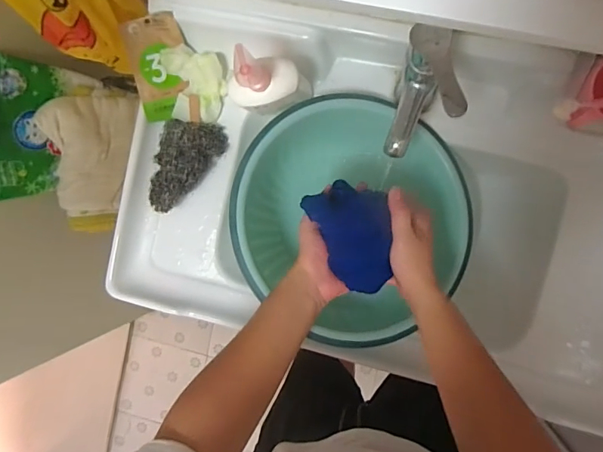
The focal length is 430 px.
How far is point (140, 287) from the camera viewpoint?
0.69 metres

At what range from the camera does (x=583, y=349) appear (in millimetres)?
625

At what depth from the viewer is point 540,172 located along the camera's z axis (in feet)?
2.07

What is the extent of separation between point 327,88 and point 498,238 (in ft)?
1.19

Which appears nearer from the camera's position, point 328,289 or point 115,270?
point 328,289

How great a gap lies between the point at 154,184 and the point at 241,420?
385 mm

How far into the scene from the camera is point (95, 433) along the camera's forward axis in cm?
161.0

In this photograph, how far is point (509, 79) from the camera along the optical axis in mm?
591

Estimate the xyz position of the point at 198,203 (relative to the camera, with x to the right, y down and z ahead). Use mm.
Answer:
(-165, -36, 696)

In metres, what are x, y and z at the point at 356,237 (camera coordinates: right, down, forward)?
(0.066, 0.014, 0.521)

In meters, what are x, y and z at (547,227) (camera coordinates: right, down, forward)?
(0.354, 0.003, 0.625)

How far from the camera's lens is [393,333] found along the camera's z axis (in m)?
0.58

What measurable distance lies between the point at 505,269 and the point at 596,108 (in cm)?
28.3

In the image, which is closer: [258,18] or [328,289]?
[328,289]

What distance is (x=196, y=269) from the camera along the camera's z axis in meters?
0.70

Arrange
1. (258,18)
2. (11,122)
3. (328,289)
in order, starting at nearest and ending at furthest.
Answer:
(328,289) → (258,18) → (11,122)

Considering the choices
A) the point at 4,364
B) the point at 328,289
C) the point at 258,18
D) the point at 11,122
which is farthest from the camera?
the point at 4,364

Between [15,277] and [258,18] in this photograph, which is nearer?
[258,18]

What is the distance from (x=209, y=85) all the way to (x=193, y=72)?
2.9 cm

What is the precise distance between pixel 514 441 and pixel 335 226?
0.926ft

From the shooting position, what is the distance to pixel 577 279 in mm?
642

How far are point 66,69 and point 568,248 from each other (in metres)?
0.94

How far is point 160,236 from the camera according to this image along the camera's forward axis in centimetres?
69.6
